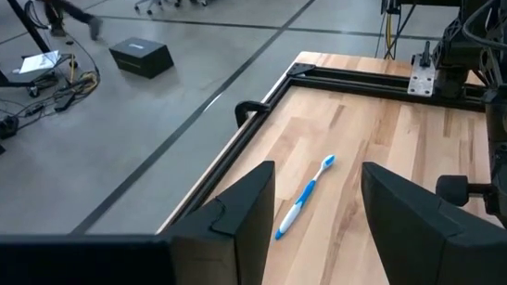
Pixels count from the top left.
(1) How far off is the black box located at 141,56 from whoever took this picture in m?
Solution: Estimated at 2.57 m.
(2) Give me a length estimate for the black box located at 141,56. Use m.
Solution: About 0.61 m.
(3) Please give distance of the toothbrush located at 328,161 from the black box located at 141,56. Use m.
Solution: That's roughly 2.52 m.
